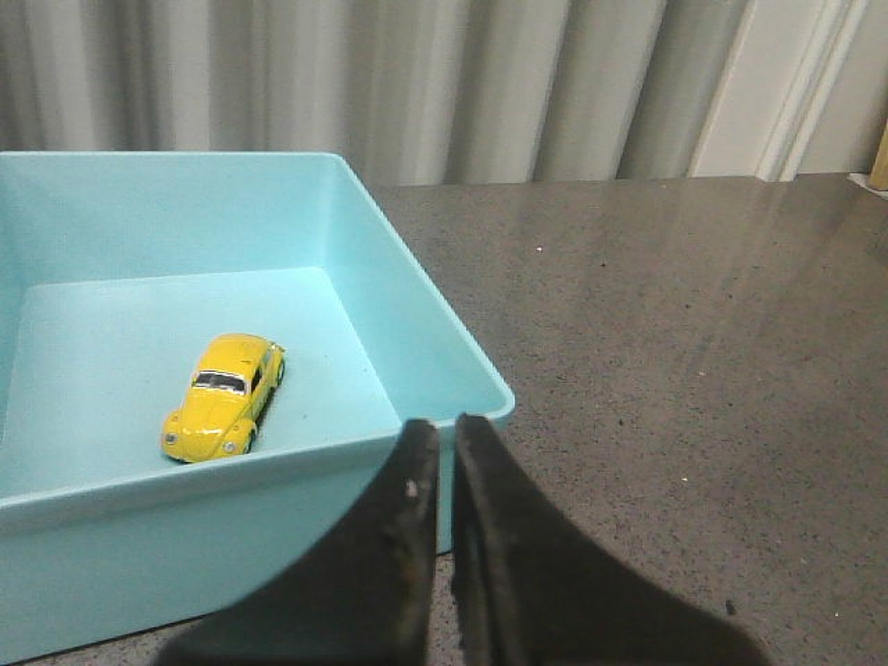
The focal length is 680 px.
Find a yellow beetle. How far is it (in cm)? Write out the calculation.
Position in the image: (236, 378)
Edge pixels: (190, 385), (258, 416)
Span in pixels = √((258 − 190)² + (416 − 385)²) = 75 px
Real span ≈ 4.2 cm
Depth = focal length × real span ÷ span in pixels = 680 × 4.2 ÷ 75 = 38.1 cm
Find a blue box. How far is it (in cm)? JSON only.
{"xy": [136, 255], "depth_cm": 52.0}
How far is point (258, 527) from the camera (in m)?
0.290
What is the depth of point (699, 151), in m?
0.948
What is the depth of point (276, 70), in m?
0.684
